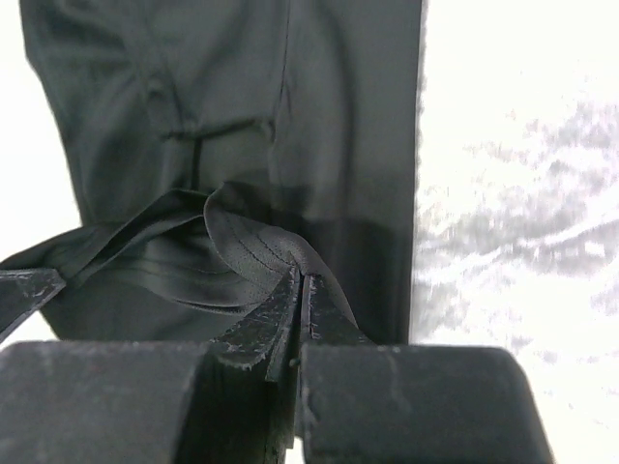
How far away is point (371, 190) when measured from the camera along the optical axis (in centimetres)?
20.1

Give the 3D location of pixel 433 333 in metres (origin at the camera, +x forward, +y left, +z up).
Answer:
(0.217, -0.067, -0.059)

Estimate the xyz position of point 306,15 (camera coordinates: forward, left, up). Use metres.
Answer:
(0.184, 0.006, 0.105)

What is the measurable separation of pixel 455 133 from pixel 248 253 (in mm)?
115

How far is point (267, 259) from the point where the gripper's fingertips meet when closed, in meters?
0.019

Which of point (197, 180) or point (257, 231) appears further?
point (197, 180)

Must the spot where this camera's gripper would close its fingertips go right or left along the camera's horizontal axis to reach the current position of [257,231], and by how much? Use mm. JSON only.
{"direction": "left", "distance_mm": 20}

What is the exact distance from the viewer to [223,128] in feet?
0.694

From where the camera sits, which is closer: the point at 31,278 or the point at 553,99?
the point at 553,99

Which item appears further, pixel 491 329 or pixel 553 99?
pixel 491 329

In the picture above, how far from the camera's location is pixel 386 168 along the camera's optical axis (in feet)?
0.646

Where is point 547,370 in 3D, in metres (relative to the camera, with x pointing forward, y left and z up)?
(0.203, -0.125, -0.076)

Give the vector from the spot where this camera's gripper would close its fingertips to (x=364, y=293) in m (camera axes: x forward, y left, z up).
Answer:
(0.066, -0.032, -0.017)

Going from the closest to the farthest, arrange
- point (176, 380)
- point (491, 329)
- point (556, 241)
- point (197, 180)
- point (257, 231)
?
point (176, 380), point (257, 231), point (556, 241), point (491, 329), point (197, 180)

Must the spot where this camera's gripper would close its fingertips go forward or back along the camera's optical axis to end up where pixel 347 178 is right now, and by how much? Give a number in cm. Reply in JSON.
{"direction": "forward", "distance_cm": 5.1}

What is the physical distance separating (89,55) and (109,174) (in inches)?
2.85

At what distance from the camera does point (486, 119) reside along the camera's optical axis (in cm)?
18.0

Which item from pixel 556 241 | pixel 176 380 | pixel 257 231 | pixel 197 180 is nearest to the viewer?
pixel 176 380

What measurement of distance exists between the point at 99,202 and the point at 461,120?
9.24 inches

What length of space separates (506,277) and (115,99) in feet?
0.819

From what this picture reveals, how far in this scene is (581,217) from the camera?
0.587ft

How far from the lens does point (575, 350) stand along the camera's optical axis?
0.644 feet

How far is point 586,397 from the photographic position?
0.660 feet

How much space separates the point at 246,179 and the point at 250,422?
0.578 feet

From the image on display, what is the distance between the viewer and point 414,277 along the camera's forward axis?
21.2 cm

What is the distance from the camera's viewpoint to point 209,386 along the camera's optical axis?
38 millimetres

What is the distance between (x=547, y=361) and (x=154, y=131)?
0.259 meters
